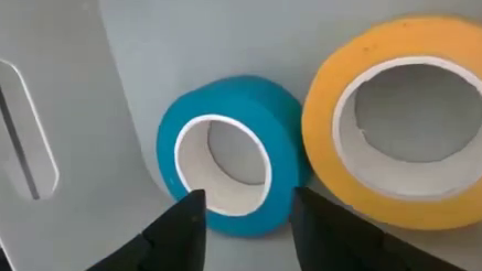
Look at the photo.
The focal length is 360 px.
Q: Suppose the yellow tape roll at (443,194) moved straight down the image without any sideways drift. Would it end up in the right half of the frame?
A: yes
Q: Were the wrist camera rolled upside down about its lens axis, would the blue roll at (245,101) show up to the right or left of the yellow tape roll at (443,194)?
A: right
